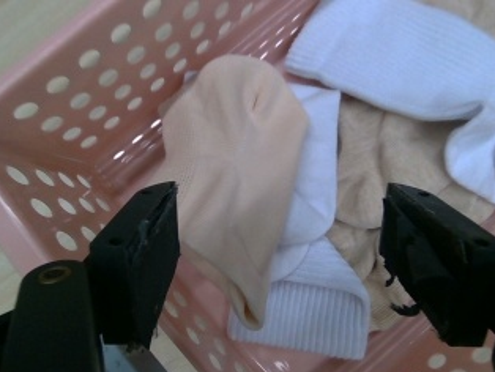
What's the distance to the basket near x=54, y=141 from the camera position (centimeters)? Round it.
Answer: ~15 centimeters
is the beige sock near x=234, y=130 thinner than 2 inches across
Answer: no
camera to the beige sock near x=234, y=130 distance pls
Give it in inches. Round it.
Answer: ~6 inches
